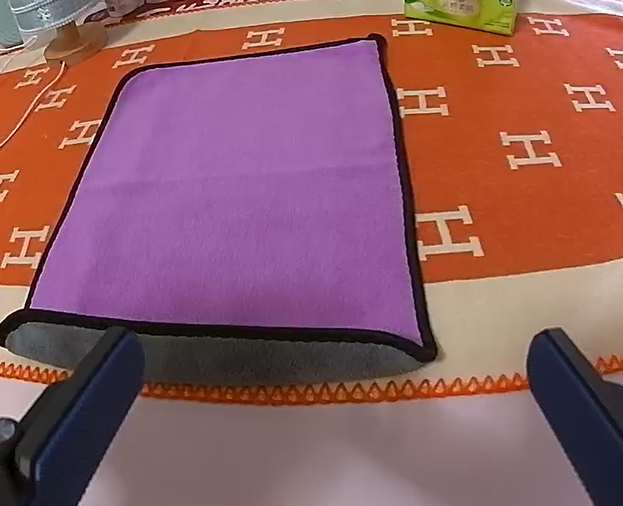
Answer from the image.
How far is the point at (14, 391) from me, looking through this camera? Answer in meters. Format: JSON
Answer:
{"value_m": 0.280}
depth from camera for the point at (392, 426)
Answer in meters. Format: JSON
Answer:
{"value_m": 0.248}
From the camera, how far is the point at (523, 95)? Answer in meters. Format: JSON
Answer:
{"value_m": 0.394}
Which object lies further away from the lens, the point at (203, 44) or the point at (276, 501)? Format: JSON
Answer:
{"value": "point at (203, 44)"}
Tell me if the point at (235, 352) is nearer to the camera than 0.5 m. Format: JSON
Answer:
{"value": true}
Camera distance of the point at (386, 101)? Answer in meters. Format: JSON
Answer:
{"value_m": 0.398}
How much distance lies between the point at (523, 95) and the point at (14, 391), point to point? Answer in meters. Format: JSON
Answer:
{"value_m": 0.501}
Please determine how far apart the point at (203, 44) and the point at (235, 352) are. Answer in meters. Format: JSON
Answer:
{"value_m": 0.407}
